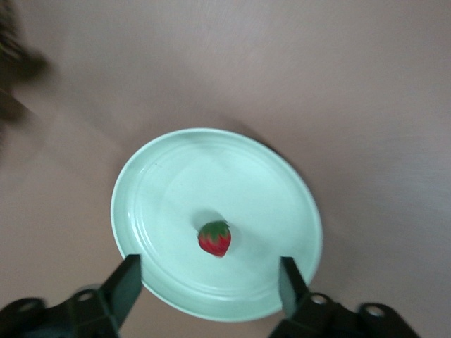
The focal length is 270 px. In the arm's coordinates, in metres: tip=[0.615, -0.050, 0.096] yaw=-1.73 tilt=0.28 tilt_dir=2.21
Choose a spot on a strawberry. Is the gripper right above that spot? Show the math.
Strawberry: at (213, 236)
Going straight down, the gripper lands at: (237, 209)
Offset right in the picture ≈ -0.020 m
Offset up in the picture ≈ -0.021 m
Picture right, in the arm's axes = (cos(yaw), sin(yaw)) = (cos(-1.73), sin(-1.73)) = (-0.159, -0.987)
Picture up, in the arm's axes = (-sin(yaw), cos(yaw)) = (0.987, -0.159)
Move = offset right × picture right + offset up × picture up = -0.020 × (-0.159, -0.987) + (-0.021) × (0.987, -0.159) = (-0.018, 0.023) m
Target = tip + move = (0.615, -0.050) + (-0.018, 0.023) = (0.597, -0.027) m
Length of the move = √((-0.018)² + 0.023²) = 0.029 m
Lined up (within 0.02 m)? 0.029 ≥ 0.02, so no
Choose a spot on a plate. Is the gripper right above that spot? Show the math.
Plate: at (193, 177)
Going straight down, the gripper lands at: (237, 209)
Offset right in the picture ≈ -0.041 m
Offset up in the picture ≈ 0.029 m
Picture right, in the arm's axes = (cos(yaw), sin(yaw)) = (cos(-1.73), sin(-1.73)) = (-0.159, -0.987)
Picture up, in the arm's axes = (-sin(yaw), cos(yaw)) = (0.987, -0.159)
Move = offset right × picture right + offset up × picture up = -0.041 × (-0.159, -0.987) + 0.029 × (0.987, -0.159) = (0.035, 0.036) m
Target = tip + move = (0.615, -0.050) + (0.035, 0.036) = (0.650, -0.014) m
Length of the move = √(0.035² + 0.036²) = 0.050 m
Lined up (within 0.02 m)? 0.050 ≥ 0.02, so no
